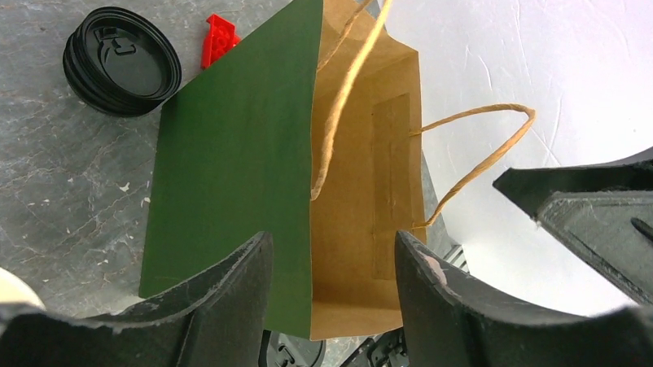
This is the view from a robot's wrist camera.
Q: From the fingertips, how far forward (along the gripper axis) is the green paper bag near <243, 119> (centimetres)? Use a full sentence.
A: Counting only the direction the gripper points, the green paper bag near <243, 119> is ahead of the jaw tips by 12.3 cm.
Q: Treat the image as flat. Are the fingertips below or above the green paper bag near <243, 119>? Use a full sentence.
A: In the image, the fingertips are below the green paper bag near <243, 119>.
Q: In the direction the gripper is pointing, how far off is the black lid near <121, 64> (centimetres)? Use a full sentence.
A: The remaining forward travel before the fingers are even with the black lid near <121, 64> is 22.7 cm.
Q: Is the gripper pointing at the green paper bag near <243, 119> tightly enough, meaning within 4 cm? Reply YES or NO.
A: NO
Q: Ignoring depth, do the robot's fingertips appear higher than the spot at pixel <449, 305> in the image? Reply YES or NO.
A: YES.
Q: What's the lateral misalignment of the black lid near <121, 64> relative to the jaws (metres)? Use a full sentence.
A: For the fingers to line up with the black lid near <121, 64>, the hand should shift 0.201 m to the left.
